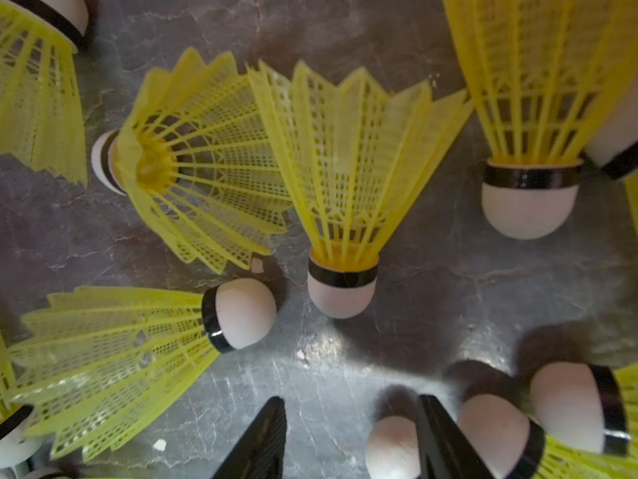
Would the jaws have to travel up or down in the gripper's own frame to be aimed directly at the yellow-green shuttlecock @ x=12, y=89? It's up in the gripper's frame.
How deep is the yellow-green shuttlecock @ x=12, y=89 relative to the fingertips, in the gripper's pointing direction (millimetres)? Roughly 54 mm.
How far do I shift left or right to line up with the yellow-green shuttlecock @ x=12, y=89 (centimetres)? From here, 12.4 cm left.
